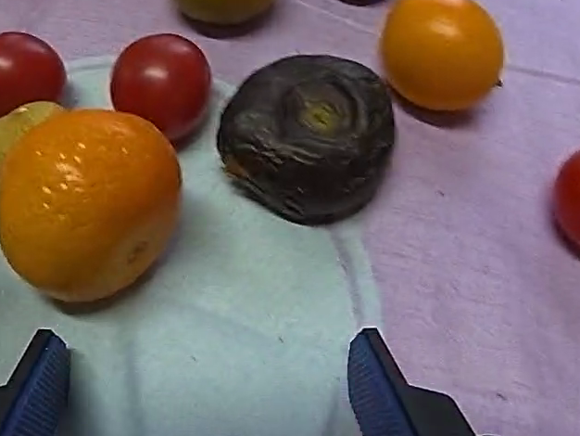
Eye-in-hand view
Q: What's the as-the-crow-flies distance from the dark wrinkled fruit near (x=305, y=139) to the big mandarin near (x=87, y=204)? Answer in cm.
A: About 5.6 cm
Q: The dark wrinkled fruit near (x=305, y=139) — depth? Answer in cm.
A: About 13.5 cm
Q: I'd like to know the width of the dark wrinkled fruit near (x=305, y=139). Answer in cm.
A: About 4.3 cm
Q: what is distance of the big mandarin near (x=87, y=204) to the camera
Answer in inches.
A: About 4.2 in
